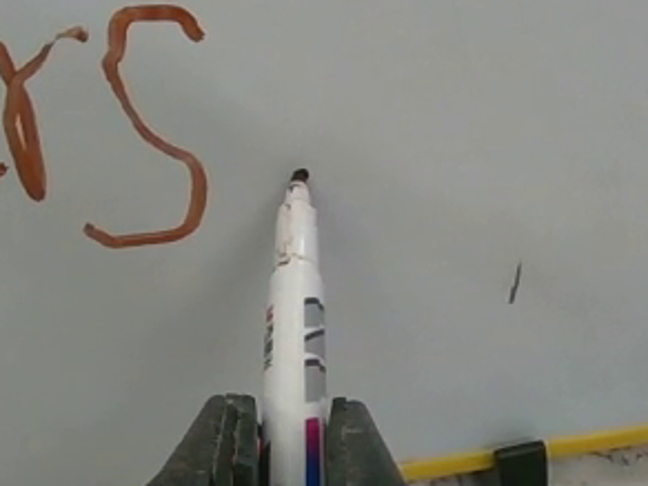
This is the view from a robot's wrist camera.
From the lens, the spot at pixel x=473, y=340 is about 22.6 cm away.
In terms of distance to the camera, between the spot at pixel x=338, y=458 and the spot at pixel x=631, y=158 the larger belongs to the spot at pixel x=631, y=158.
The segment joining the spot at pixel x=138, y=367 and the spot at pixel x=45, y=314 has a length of 2.4 cm.
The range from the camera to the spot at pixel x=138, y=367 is 21.7 cm.
